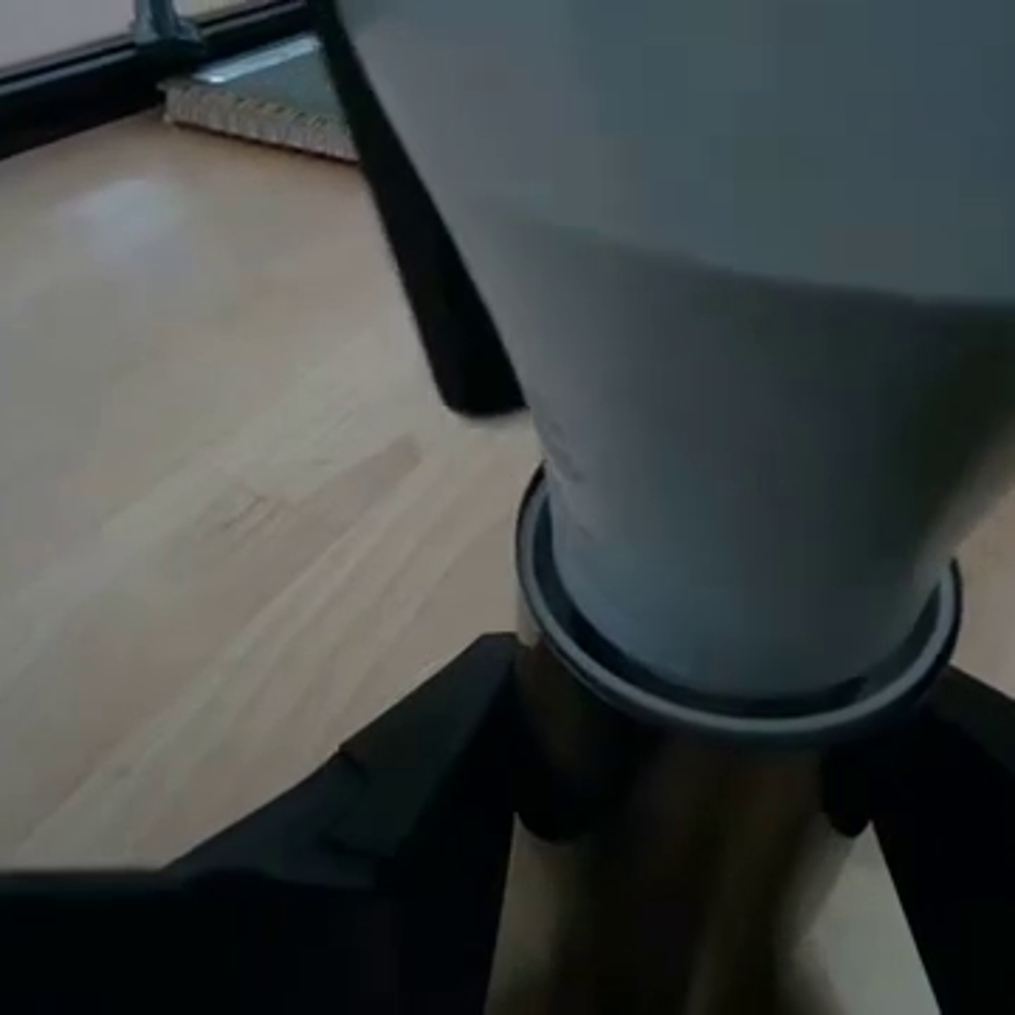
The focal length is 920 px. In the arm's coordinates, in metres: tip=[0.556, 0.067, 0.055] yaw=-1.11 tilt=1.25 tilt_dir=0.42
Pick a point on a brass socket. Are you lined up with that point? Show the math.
Brass socket: at (672, 830)
Spot straight below the gripper: (640, 864)
Gap right in the image ≈ -0.005 m (measured in the arm's xy plane; from this camera angle, the point appears right of the landing spot)
Gap up in the image ≈ -0.026 m (measured in the arm's xy plane; from this camera angle, the point appears above the landing spot)
Image right, in the arm's axes = (cos(yaw), sin(yaw)) = (cos(-1.11), sin(-1.11)) = (0.445, -0.896)
Image up, in the arm's axes = (-sin(yaw), cos(yaw)) = (0.896, 0.445)
Move = gap right × image right + gap up × image up = -0.005 × (0.445, -0.896) + (-0.026) × (0.896, 0.445) = (-0.026, -0.007) m
Target = tip + move = (0.556, 0.067) + (-0.026, -0.007) = (0.530, 0.060) m
Length of the move = √((-0.026)² + (-0.007)²) = 0.027 m
Lined up (within 0.02 m)? 0.027 ≥ 0.02, so no
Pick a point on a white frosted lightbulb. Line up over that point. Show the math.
White frosted lightbulb: at (740, 421)
Spot straight below the gripper: (640, 864)
Gap right in the image ≈ -0.009 m (measured in the arm's xy plane; from this camera angle, the point appears right of the landing spot)
Gap up in the image ≈ -0.031 m (measured in the arm's xy plane; from this camera angle, the point appears above the landing spot)
Image right, in the arm's axes = (cos(yaw), sin(yaw)) = (cos(-1.11), sin(-1.11)) = (0.445, -0.896)
Image up, in the arm's axes = (-sin(yaw), cos(yaw)) = (0.896, 0.445)
Move = gap right × image right + gap up × image up = -0.009 × (0.445, -0.896) + (-0.031) × (0.896, 0.445) = (-0.032, -0.006) m
Target = tip + move = (0.556, 0.067) + (-0.032, -0.006) = (0.524, 0.061) m
Length of the move = √((-0.032)² + (-0.006)²) = 0.033 m
Already lined up (within 0.02 m)? 0.033 ≥ 0.02, so no
